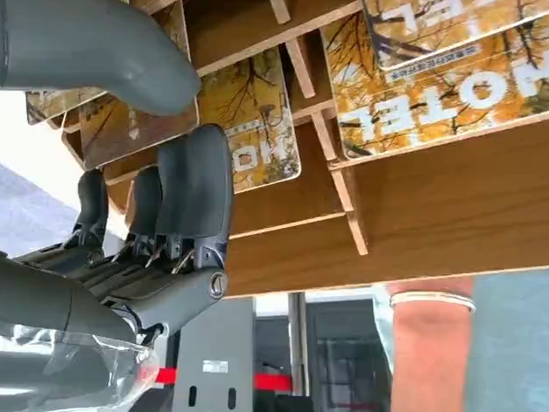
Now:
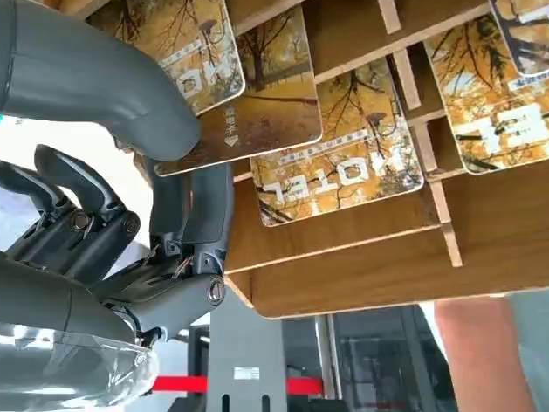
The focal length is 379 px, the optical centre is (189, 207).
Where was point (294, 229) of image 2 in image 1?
hidden
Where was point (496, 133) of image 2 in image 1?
[372, 121]
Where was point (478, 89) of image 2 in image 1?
[362, 80]
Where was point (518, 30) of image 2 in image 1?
[380, 27]
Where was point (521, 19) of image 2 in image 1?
[383, 16]
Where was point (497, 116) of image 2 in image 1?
[374, 106]
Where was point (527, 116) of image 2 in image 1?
[398, 107]
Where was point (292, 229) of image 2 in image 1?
hidden
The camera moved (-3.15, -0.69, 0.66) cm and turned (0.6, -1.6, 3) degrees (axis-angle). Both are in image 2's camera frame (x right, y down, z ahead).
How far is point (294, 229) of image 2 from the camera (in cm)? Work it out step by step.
Same point in image 1: hidden, so can't triangulate
Depth: about 18.8 cm
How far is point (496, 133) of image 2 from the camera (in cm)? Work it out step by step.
Same point in image 1: (372, 121)
Lens distortion: small
Without the rotation = (372, 121) rotated by (-0.6, 1.6, -3) degrees = (380, 114)
Parallax in x = 380 - 496 = -116 px
Pixels from centre = 380 - 189 = 191 px
Depth = (focal length * move right - pixels from centre * move ahead) / parallax = (379 * (-3.15) - 191 * 0.66) / (-116) = (-1193.85 - 126.06) / (-116) = -1319.91 / (-116) = 11.4 cm
